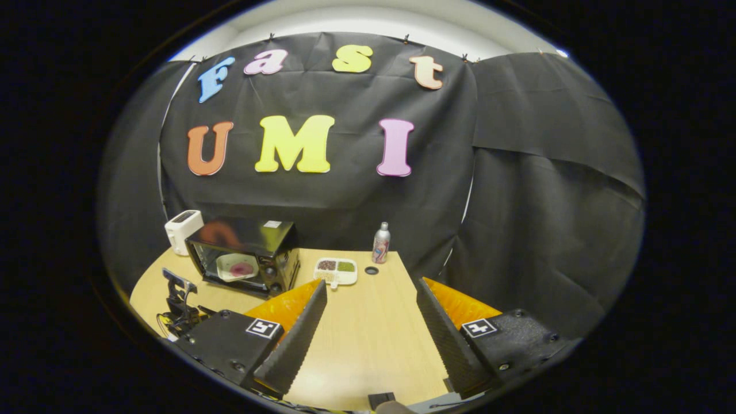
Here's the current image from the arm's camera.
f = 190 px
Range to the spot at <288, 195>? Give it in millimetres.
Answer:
791mm
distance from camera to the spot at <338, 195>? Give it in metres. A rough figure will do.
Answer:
0.83m
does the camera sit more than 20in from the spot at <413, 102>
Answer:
yes
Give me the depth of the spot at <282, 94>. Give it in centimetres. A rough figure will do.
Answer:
63cm
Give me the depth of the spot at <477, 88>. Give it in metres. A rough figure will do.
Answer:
0.71m
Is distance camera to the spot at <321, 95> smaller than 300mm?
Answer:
no
